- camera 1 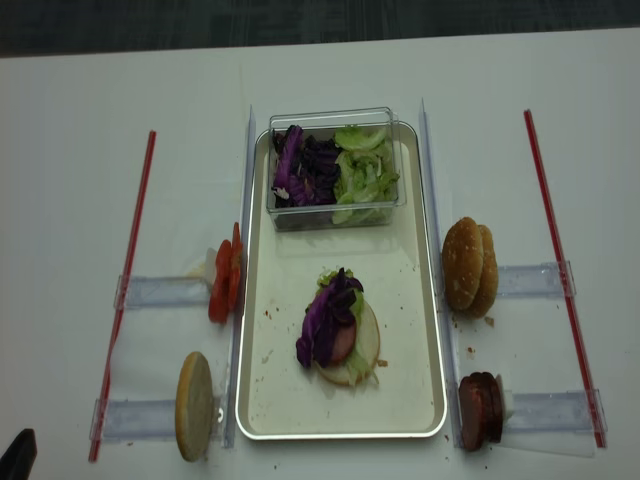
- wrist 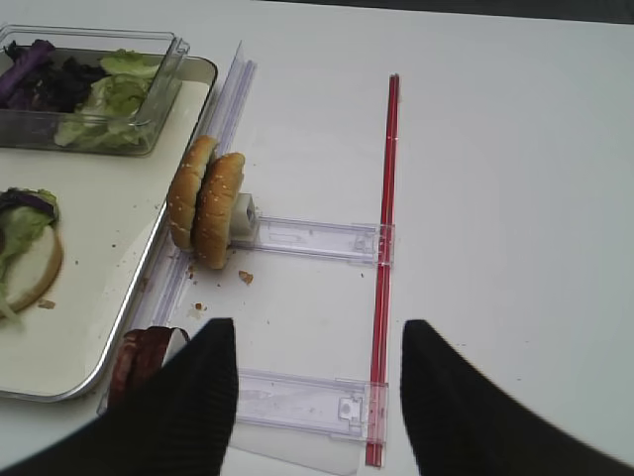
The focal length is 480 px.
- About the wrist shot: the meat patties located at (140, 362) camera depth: 28.2 cm.
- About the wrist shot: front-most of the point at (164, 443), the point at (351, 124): The point at (164, 443).
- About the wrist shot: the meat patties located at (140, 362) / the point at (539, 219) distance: 33.1 cm.
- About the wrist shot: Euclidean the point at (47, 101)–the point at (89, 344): 25.7 cm.
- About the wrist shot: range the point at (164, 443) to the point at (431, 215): 36.6 cm.
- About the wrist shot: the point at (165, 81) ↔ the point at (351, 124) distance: 18.5 cm.
